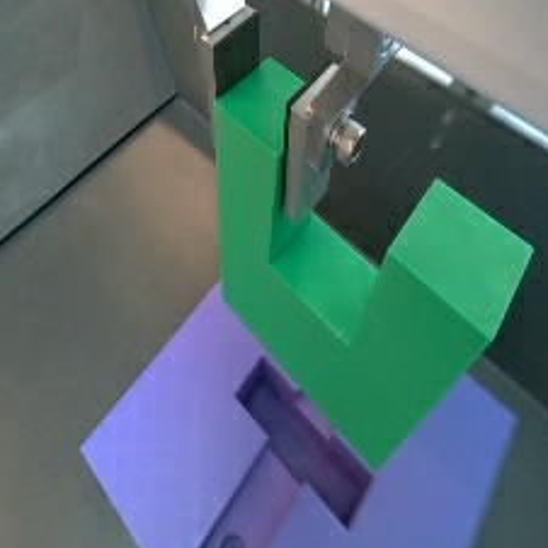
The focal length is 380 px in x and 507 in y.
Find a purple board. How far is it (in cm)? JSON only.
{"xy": [212, 449], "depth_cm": 27.2}
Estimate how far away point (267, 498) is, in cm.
27.6
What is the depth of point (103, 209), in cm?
43.9
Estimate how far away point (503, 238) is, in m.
0.108
